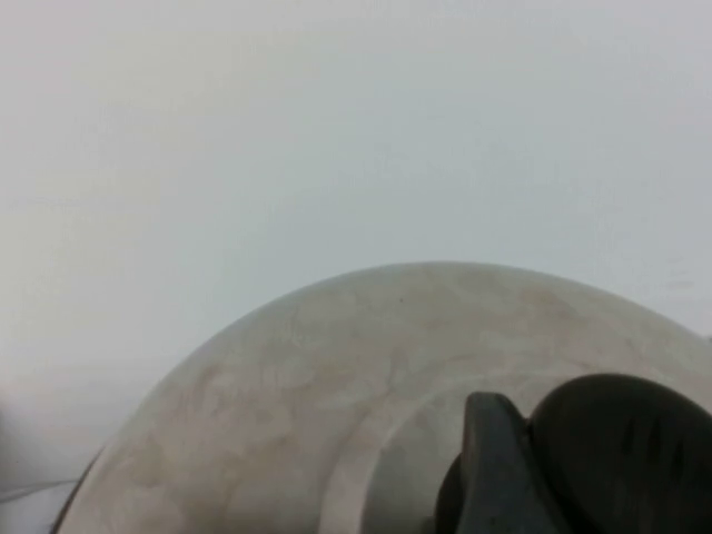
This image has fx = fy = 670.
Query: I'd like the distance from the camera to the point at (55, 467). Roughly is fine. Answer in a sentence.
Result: It's roughly 501mm from the lens.
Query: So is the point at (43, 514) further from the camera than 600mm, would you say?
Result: No.
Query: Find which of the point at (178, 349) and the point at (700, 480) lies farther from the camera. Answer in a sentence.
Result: The point at (178, 349) is further away.
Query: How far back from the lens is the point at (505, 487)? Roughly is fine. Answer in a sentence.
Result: Its depth is about 80mm.
